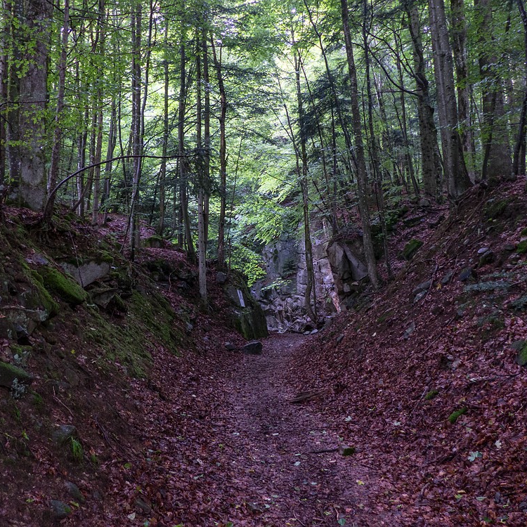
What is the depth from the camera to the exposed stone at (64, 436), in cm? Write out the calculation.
Edge pixels: (51, 434), (76, 434)
True size parallel to the image plane ≈ 27.2 cm
Apparent size = 76 - 51 = 25 px
Focal length ≈ 400 px
Distance = focal length · true size / apparent size = 400 · 27.2 / 25 = 435.2 cm
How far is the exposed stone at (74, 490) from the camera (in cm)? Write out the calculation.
Edge pixels: (66, 481), (81, 502)
True size parallel to the image plane ≈ 25.1 cm
Apparent size = √((81 - 66)² + (502 - 481)²) = 26 px
Distance = focal length · true size / apparent size = 400 · 25.1 / 26 = 386.2 cm
